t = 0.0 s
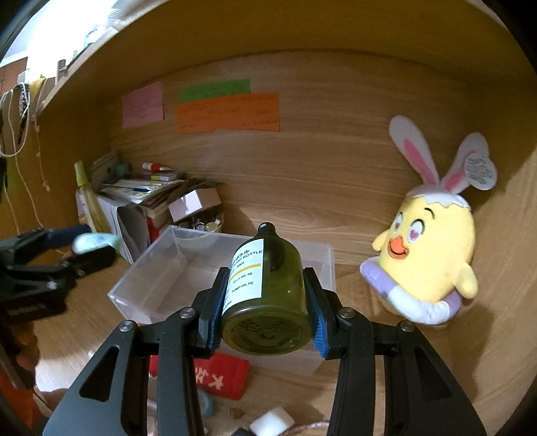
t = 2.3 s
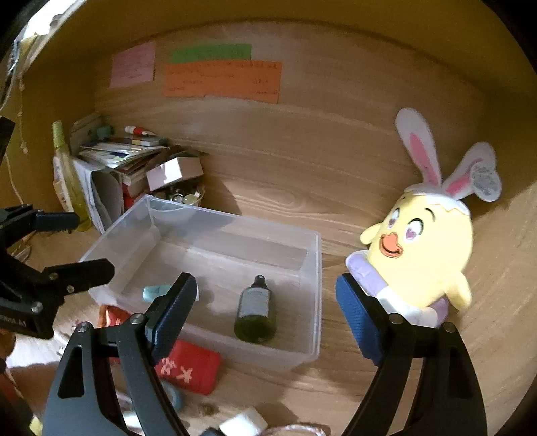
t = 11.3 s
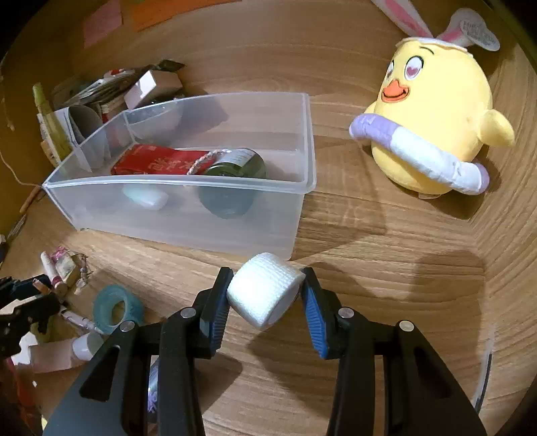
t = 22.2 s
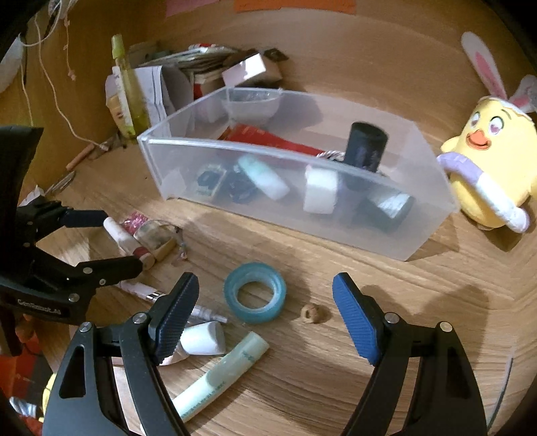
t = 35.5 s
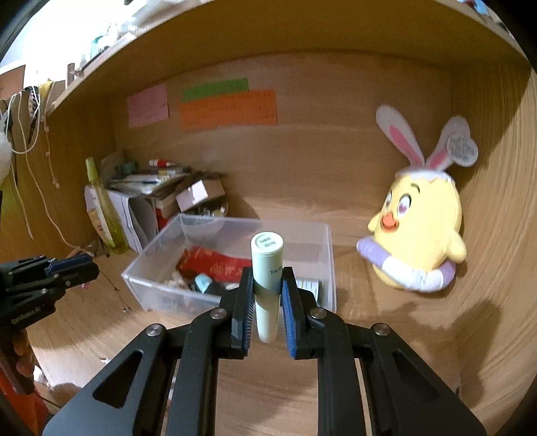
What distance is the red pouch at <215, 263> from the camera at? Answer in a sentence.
The camera is 32.4 cm from the red pouch at <215, 263>.
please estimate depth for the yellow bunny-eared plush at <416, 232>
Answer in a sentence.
The yellow bunny-eared plush at <416, 232> sits about 20.4 cm away.
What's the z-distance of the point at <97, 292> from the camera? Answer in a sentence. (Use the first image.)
I'd say 27.6 cm.
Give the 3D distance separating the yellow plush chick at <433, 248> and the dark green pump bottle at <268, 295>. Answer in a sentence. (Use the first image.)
That's roughly 20.8 cm.
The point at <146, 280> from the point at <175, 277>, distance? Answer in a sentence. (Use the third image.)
It comes to 2.7 cm.
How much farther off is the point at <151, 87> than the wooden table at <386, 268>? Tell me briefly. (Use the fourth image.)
8.1 cm farther.
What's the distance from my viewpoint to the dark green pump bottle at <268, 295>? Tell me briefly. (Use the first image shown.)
About 7.9 cm.
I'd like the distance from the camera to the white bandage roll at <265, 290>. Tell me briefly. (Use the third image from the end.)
9.0 cm or so.
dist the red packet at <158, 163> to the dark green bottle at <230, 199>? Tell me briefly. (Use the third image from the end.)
Best guess: 17.1 cm.
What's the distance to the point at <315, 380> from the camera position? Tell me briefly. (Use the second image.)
About 17.2 cm from the camera.
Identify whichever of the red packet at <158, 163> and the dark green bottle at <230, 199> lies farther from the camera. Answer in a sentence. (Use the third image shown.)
I think the red packet.
